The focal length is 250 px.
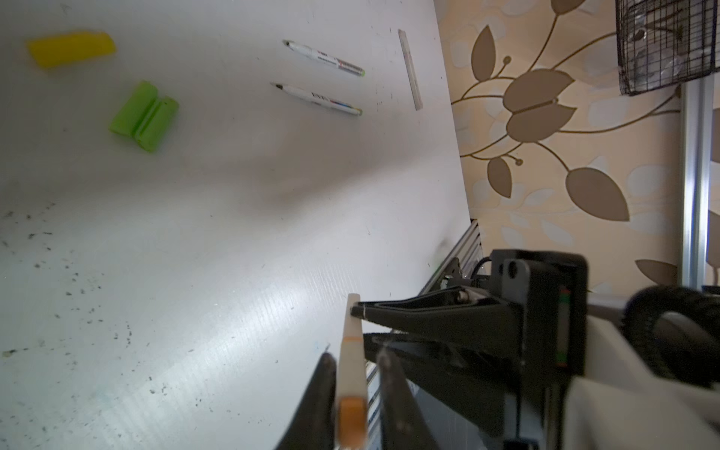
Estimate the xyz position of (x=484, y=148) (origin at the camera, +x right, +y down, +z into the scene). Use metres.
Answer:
(0.348, -0.198, 0.696)

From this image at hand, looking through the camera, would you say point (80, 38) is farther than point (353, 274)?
No

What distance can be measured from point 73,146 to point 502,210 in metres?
0.816

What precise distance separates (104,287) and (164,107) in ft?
0.409

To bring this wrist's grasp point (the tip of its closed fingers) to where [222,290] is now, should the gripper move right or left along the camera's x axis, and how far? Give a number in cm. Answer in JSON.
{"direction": "left", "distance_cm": 11.9}

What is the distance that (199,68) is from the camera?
0.702 ft

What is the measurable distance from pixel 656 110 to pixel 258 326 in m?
0.783

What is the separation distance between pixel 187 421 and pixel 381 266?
0.274 m

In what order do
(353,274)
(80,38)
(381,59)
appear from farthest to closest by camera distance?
(381,59)
(353,274)
(80,38)

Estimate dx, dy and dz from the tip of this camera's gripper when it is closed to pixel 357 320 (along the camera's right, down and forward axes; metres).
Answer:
(0.000, -0.005, 0.035)

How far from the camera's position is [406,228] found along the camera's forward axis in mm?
454

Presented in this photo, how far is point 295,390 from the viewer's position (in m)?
0.269

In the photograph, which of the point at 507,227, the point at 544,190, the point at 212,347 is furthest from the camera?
the point at 507,227

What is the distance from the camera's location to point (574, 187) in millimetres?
606

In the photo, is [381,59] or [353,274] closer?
[353,274]

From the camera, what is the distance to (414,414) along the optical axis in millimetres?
65

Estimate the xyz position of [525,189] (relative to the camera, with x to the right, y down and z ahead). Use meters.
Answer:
(0.444, -0.087, 0.668)

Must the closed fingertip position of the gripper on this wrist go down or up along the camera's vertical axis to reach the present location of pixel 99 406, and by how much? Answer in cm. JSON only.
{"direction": "down", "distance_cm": 5.9}

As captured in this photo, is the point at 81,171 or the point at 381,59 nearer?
the point at 81,171

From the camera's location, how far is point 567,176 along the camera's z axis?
23.88 inches

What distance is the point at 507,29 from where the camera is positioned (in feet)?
1.922

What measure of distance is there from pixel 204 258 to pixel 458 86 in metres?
0.729

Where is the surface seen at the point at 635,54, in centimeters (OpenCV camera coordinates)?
(44.6, -25.8, 40.5)

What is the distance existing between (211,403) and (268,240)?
0.136 metres

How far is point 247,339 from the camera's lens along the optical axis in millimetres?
233

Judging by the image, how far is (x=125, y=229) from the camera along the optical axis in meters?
0.174

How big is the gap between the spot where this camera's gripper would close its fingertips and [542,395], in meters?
0.081
